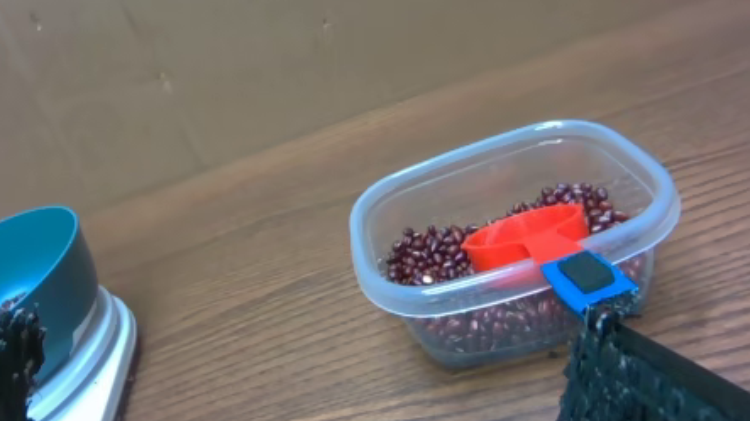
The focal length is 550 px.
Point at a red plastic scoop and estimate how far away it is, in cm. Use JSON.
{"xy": [537, 235], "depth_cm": 26.6}
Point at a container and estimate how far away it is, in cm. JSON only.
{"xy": [485, 318], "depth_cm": 25.7}
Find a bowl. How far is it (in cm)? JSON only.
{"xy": [26, 257], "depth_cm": 44.1}
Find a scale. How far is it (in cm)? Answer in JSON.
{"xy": [73, 404], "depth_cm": 34.0}
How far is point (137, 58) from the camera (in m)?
0.599
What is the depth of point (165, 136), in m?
0.636
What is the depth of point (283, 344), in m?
0.356
